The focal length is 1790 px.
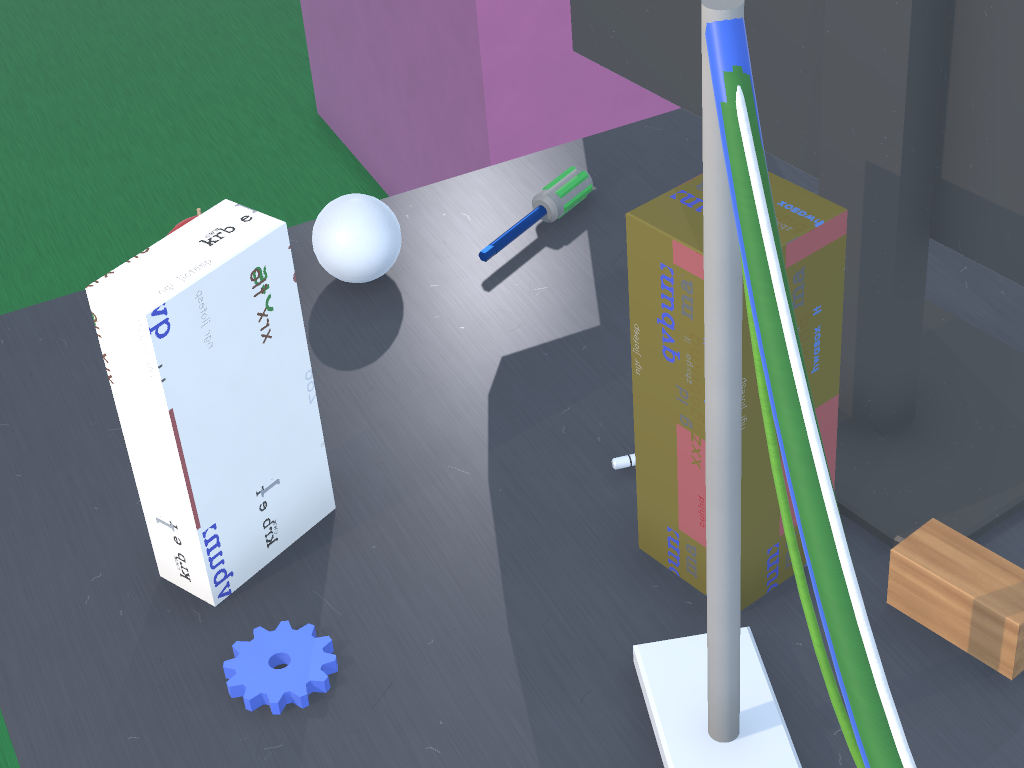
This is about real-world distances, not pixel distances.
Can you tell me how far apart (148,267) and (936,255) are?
525 millimetres

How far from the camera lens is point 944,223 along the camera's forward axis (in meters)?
0.905

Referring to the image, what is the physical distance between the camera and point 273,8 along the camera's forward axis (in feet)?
11.202

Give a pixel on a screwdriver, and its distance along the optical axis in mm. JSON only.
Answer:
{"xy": [546, 206], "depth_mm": 1181}

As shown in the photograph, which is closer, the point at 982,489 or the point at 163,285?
the point at 163,285

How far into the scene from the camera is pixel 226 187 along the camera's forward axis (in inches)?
113.73

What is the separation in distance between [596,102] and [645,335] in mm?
1563

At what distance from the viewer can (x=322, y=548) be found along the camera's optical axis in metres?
0.952

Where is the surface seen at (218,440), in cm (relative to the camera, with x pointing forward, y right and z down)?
(88.0, -14.4, 2.8)

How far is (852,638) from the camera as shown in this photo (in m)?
0.546

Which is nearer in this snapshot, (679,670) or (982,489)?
(679,670)

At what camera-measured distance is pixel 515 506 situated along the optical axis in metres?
0.967

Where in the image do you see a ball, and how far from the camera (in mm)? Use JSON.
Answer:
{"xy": [356, 238], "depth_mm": 1114}

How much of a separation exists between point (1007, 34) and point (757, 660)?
1.020 ft

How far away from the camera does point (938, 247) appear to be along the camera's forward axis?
1.137 metres

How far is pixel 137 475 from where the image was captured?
899mm

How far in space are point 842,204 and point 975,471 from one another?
0.160 m

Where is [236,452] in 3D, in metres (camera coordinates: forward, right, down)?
(0.893, -0.137, 0.034)

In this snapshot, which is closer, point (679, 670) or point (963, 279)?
point (679, 670)
